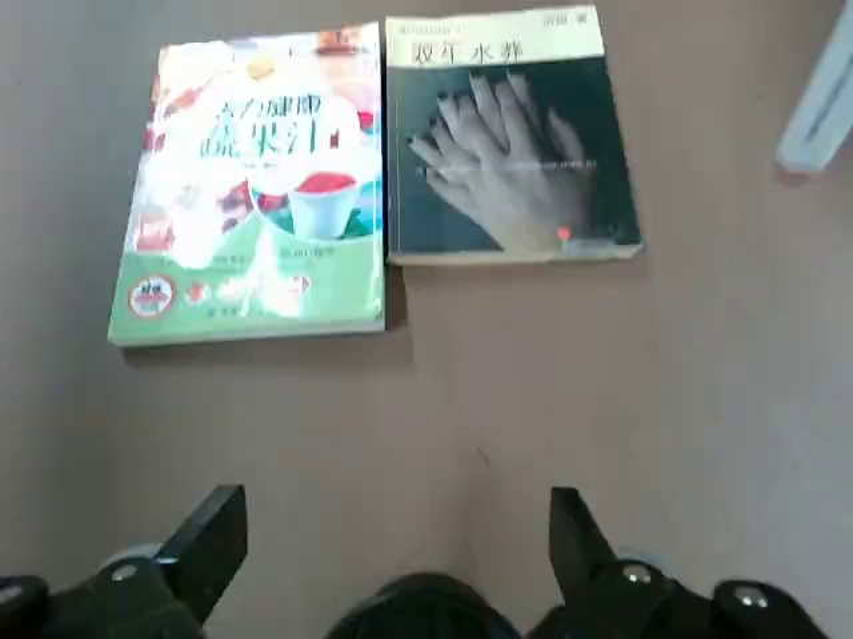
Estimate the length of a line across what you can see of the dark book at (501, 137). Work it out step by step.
True span ≈ 15.9 cm
Edge pixels: (389, 144), (618, 131)
Span in the image = sqrt((618 - 389)^2 + (144 - 131)^2) = 229 px
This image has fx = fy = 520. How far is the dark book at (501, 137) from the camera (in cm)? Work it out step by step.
Distance from the camera = focal length * true span / span in the image = 520 * 15.9 / 229 = 36.1 cm
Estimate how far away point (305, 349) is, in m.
0.32
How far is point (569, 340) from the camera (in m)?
0.32
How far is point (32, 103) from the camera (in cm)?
39.4
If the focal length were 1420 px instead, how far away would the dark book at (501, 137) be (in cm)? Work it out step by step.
Distance from the camera = focal length * true span / span in the image = 1420 * 15.9 / 229 = 98.6 cm
